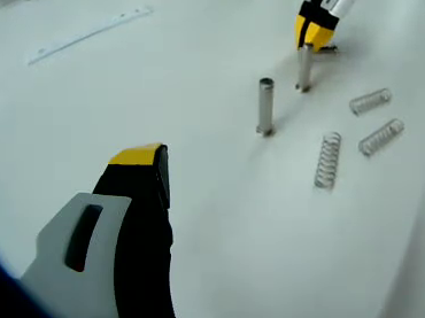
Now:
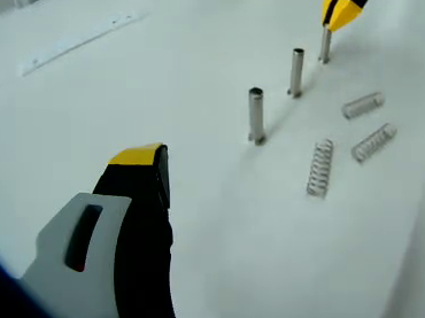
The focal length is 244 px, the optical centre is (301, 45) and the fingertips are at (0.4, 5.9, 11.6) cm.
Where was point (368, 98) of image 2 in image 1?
[375, 94]
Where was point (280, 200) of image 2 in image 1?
[286, 194]
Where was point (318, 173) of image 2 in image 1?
[326, 166]
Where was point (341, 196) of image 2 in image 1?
[348, 190]
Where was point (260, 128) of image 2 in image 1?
[268, 120]
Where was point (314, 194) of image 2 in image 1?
[322, 187]
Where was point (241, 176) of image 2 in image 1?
[248, 169]
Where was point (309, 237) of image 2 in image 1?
[315, 230]
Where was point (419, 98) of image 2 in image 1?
out of view
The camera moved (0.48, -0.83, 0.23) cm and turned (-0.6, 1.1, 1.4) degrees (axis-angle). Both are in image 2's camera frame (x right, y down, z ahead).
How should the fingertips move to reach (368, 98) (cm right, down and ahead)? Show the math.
In image 1: (375, 94)
Lens distortion: small
With the camera's turn undone = (375, 94) rotated by (0.6, -1.1, -1.4) degrees = (371, 89)
Shift in y = 89 − 98 = -9 px, too small to triangulate
Depth ≈ 26.9 cm
Right of the camera ≈ 7.6 cm
Down from the camera ≈ 6.1 cm
From the fingertips = (right, down, depth) − fingertips = (7.6, 6.1, 26.9) − (0.4, 5.9, 11.6) = (7.2, 0.2, 15.3) cm
Between the fingers? no
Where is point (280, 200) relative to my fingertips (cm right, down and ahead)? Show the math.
In image 1: (286, 194)
Lens distortion: too large to triangulate
Depth ≈ 16.0 cm
Right of the camera ≈ -1.6 cm
Down from the camera ≈ 11.9 cm
From the fingertips = (right, down, depth) − fingertips = (-1.6, 11.9, 16.0) − (0.4, 5.9, 11.6) = (-2.0, 6.0, 4.4) cm
Between the fingers? no
